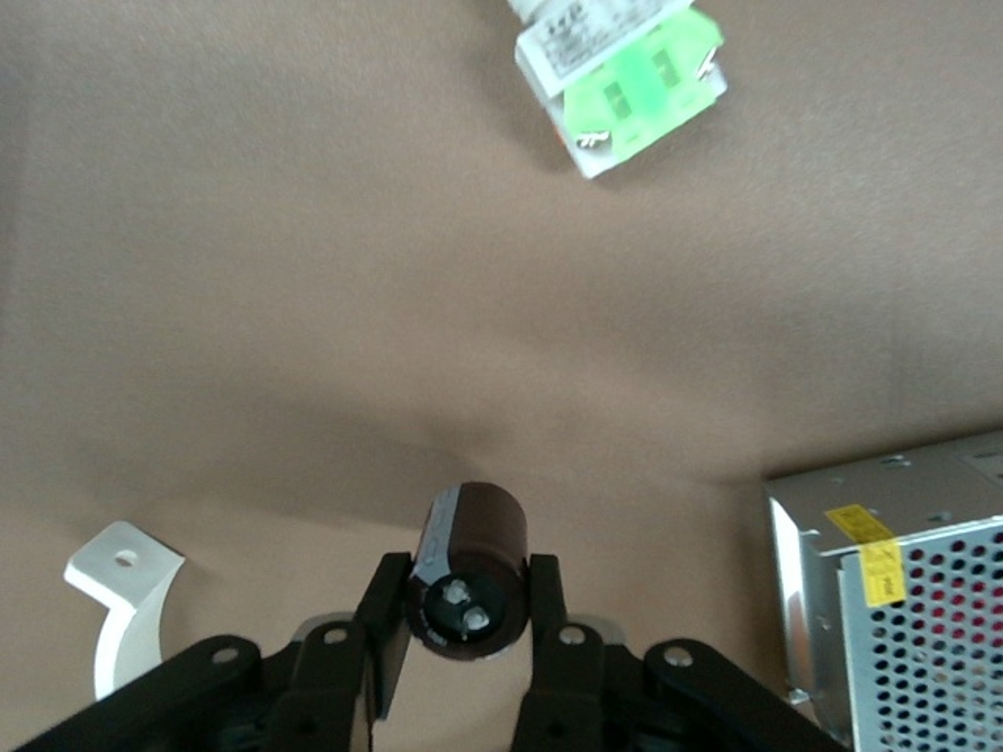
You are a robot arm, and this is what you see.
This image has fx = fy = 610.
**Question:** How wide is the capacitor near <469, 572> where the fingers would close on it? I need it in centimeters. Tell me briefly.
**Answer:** The real width of the capacitor near <469, 572> is roughly 2.7 centimeters.

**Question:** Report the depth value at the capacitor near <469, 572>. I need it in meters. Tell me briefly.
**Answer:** Relative to the camera, the capacitor near <469, 572> sits at a depth of 0.139 meters.

